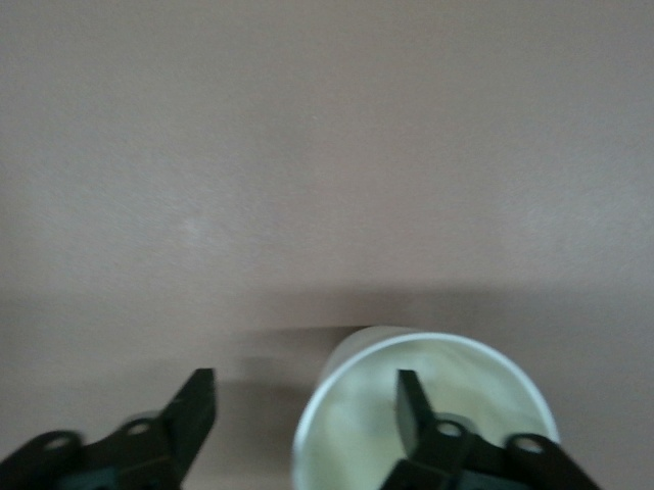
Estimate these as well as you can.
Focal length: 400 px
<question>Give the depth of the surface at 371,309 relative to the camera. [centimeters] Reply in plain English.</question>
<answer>Seen from the camera, the surface at 371,309 lies at a depth of 19.3 centimeters.</answer>
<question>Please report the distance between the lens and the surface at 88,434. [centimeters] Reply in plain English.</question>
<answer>From where the picture was taken, the surface at 88,434 is about 18.5 centimeters away.</answer>
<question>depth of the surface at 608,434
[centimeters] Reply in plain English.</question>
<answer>The camera is separated from the surface at 608,434 by 19.5 centimeters.</answer>
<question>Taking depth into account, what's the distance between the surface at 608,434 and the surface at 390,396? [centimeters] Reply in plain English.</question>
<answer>Between the surface at 608,434 and the surface at 390,396, the distance is 11.3 centimeters.</answer>
